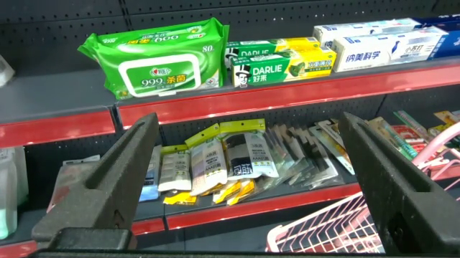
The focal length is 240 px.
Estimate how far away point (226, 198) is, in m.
0.804
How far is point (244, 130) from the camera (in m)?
0.903
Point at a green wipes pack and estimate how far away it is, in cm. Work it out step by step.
Pixel: (160, 61)
Edges: (101, 67), (223, 51)
Apparent span = √((223 - 101)² + (67 - 51)²) = 123 px
Physical span ≈ 18.6 cm
Depth = focal length × physical span / apparent span = 240 × 18.6 / 123 = 36.3 cm
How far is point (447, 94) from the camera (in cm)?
109.0
